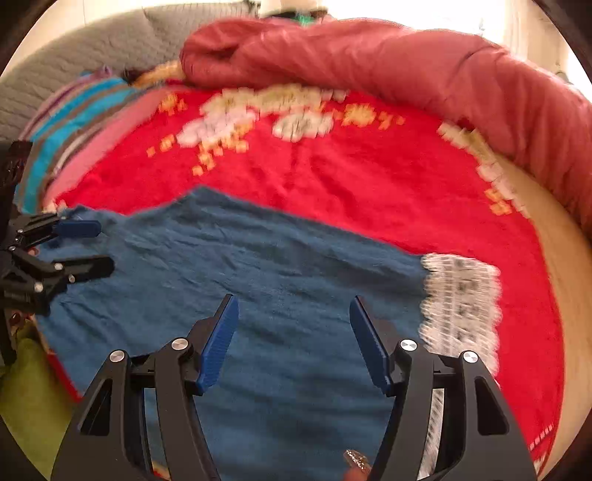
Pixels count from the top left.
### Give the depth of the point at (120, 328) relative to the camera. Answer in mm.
approximately 138 mm

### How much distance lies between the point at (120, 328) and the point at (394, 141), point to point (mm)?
approximately 419 mm

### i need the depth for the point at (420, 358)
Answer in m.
approximately 0.062 m

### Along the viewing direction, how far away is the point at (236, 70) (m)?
approximately 0.536 m

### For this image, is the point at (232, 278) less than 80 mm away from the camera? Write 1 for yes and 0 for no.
0

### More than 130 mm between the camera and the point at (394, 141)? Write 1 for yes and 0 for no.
1

